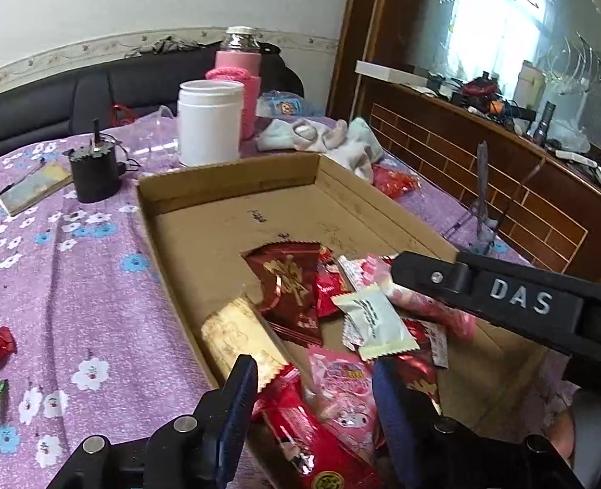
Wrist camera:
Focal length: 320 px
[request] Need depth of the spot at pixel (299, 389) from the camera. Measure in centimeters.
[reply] 13.1 centimetres or so.
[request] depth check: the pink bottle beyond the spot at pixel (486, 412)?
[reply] Yes
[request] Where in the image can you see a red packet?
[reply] (319, 451)
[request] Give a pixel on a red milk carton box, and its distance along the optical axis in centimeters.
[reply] I can't find the red milk carton box in this picture.
